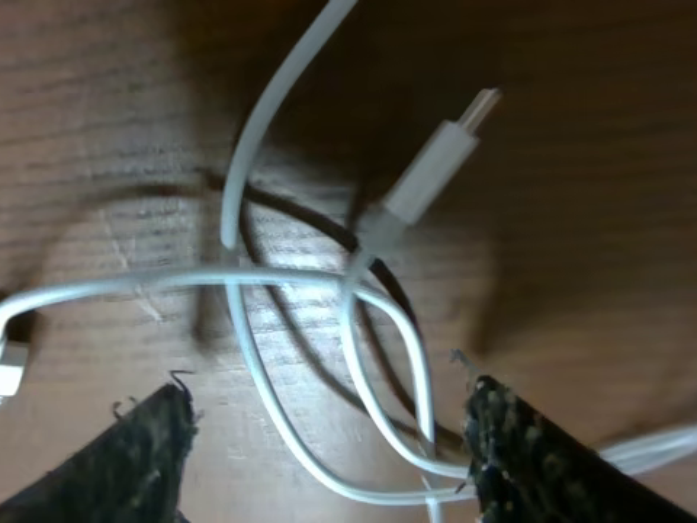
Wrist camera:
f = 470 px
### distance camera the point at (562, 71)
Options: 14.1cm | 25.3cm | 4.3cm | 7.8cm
7.8cm

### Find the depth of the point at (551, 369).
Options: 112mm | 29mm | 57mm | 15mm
112mm

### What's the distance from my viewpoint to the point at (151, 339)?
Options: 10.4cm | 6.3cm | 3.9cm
10.4cm

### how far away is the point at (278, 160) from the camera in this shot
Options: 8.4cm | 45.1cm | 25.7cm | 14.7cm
8.4cm

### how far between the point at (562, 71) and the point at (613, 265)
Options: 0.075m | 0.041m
0.041m

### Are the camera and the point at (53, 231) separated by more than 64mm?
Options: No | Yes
Yes

